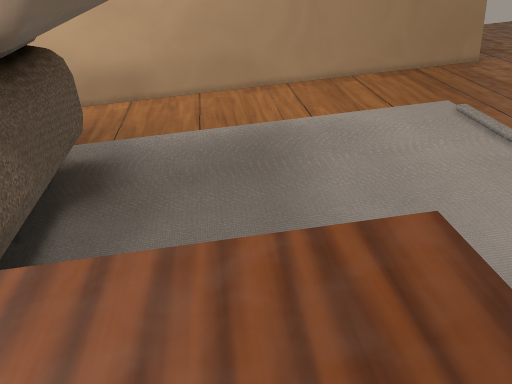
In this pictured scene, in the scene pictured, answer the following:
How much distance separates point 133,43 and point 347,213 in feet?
5.27

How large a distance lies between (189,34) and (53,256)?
1522 mm

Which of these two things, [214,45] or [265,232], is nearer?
[265,232]

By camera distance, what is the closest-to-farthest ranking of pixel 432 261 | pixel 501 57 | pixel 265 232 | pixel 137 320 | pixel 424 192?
pixel 137 320 → pixel 432 261 → pixel 265 232 → pixel 424 192 → pixel 501 57

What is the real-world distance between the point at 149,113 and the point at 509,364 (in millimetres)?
2105

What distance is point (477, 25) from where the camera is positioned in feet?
8.08

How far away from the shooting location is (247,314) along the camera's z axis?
32.8cm

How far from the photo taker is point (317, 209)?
48.49 inches

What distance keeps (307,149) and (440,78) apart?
1123 mm

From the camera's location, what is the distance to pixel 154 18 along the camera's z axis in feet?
7.42

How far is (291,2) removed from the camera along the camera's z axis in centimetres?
230.1

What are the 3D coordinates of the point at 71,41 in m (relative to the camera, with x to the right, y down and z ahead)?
(-0.909, -0.742, 2.264)

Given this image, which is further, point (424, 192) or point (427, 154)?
point (427, 154)

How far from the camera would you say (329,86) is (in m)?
2.36

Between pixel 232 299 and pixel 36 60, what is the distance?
125.0 cm

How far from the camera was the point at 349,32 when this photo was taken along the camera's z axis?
2.40m

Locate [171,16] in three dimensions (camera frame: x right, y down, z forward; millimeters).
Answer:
(-417, -866, 2265)

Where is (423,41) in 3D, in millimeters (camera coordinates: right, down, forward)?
(900, -809, 2468)

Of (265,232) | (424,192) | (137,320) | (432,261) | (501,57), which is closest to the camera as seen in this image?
(137,320)

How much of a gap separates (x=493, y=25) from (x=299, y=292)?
380.9 cm

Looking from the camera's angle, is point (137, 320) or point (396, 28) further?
point (396, 28)

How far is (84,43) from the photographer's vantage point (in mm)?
2275

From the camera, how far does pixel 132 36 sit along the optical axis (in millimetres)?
2286
